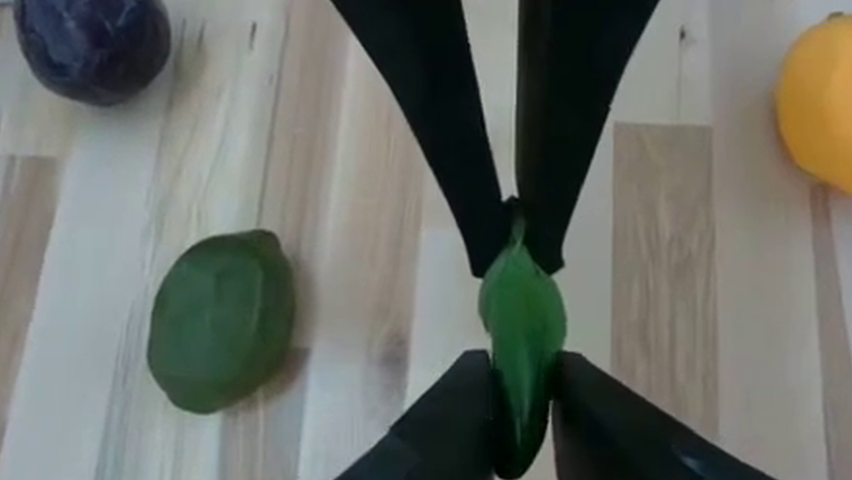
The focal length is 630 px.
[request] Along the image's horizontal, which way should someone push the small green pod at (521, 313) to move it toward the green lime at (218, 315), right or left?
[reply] left
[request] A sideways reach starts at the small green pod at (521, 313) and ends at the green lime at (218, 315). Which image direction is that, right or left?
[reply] left
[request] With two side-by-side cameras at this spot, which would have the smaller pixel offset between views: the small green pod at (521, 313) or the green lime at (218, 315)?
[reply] the green lime
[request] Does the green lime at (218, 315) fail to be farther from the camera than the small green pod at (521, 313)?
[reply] no
